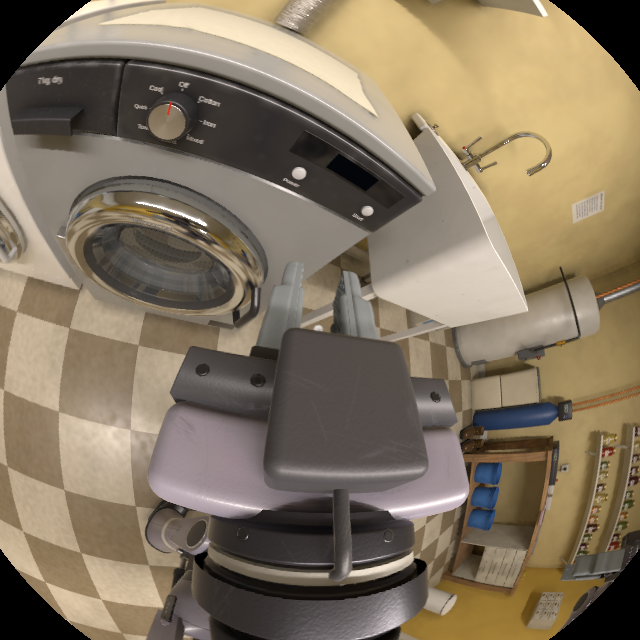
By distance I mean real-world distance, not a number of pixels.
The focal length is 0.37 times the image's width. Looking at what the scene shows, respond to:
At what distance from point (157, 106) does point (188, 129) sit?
4.2 centimetres

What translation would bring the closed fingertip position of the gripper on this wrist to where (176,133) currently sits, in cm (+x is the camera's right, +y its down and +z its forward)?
(-13.6, -15.4, -1.0)

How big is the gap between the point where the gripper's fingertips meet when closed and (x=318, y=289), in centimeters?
106.4

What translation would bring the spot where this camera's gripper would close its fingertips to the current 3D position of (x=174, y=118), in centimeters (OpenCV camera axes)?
(-13.2, -16.0, -2.6)

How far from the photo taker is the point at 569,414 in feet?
3.729

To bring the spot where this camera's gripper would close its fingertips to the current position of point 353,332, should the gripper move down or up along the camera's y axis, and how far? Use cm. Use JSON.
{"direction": "down", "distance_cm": 3.0}

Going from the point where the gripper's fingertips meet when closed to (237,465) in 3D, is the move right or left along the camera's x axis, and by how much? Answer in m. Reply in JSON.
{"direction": "left", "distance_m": 0.019}

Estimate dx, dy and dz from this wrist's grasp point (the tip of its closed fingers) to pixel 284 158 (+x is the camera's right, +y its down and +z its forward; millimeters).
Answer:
(-38, -151, 57)

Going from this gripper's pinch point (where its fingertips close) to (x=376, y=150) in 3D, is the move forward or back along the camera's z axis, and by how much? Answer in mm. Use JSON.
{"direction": "forward", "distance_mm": 45}

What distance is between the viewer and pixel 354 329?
0.356 feet

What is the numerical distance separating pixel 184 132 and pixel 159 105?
41mm

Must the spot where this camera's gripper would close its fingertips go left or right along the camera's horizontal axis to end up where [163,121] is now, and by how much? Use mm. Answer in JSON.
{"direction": "left", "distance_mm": 145}

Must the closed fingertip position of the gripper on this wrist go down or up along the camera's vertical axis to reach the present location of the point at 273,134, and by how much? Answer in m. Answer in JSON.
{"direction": "up", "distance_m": 0.162}

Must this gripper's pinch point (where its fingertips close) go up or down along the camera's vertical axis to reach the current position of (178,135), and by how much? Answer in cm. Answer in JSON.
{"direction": "up", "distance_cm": 15.3}

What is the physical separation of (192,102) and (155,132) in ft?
0.153

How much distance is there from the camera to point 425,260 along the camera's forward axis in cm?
48.0

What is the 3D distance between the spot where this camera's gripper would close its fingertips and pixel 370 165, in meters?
0.169

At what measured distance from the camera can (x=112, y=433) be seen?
524 mm

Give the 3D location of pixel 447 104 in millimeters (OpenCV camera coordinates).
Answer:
(433, -732, 481)

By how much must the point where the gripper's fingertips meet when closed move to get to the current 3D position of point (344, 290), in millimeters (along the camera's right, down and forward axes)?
(15, 7, -23)
